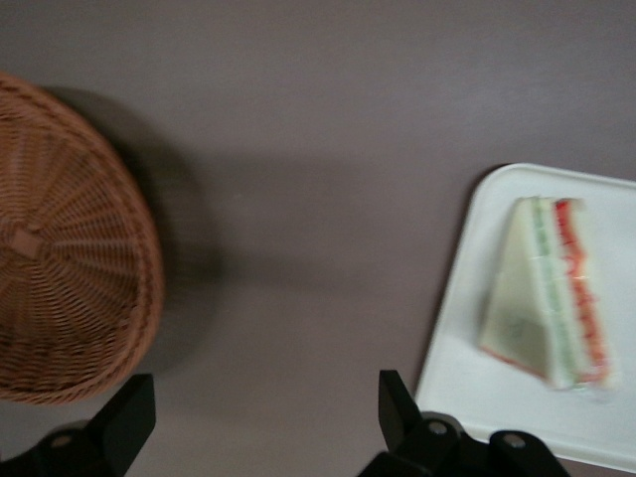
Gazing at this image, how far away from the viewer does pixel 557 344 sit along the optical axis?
0.314 metres

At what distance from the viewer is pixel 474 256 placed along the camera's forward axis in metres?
0.329

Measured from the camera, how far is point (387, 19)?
0.950 feet

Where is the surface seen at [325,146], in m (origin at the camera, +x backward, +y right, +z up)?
(-0.319, 0.004, 0.080)

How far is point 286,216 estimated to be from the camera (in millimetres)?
339

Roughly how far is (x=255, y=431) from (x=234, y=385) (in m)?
0.060

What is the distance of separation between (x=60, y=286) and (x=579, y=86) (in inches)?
18.89

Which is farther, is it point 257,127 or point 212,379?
point 212,379

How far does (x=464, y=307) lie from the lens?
1.125 feet

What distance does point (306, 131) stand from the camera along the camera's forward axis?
0.317 metres

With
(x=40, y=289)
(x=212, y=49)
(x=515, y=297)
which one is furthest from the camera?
(x=40, y=289)

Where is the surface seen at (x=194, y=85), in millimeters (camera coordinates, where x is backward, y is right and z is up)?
(-315, -104, 130)

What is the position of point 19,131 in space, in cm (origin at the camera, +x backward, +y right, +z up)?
(-32.7, -25.7, 9.5)

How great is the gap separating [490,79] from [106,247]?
35.4 cm

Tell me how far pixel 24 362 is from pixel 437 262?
41.0cm

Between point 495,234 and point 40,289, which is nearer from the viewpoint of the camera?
point 495,234

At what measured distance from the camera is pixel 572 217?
310mm

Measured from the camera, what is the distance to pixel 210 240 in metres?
0.351

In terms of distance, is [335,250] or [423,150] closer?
[423,150]

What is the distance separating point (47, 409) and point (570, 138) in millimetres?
580

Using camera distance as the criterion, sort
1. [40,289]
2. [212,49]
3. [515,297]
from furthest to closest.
[40,289]
[515,297]
[212,49]

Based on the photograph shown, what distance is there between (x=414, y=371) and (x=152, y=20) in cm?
38.1

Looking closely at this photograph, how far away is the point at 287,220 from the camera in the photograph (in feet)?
1.115
